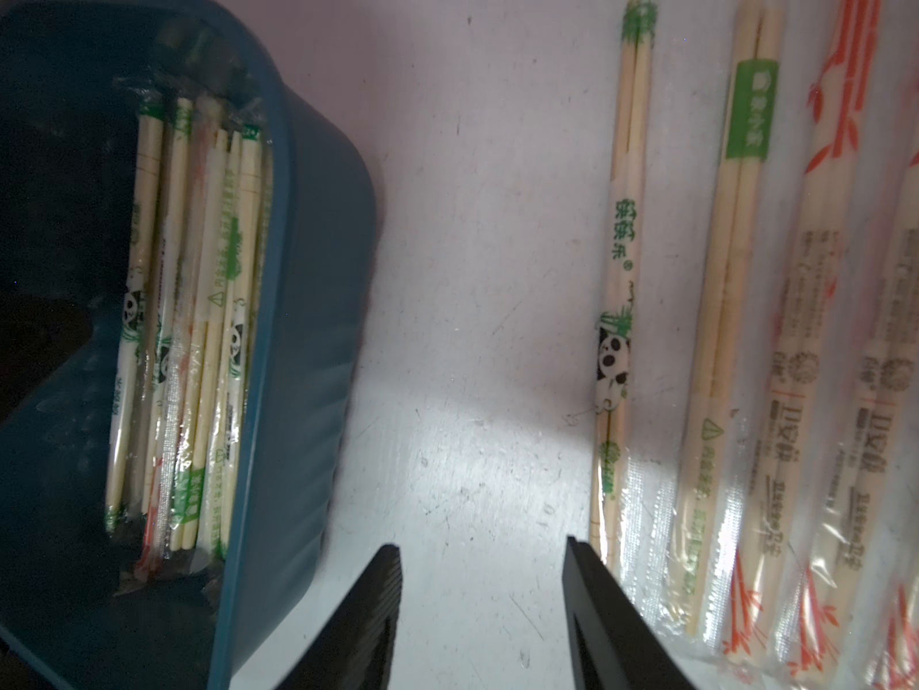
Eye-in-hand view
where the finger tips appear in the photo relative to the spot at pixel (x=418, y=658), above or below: above
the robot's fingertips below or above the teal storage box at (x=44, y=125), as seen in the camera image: below
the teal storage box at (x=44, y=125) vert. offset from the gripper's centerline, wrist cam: 9.3 cm up
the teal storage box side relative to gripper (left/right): left
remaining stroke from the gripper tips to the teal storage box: 13.3 cm
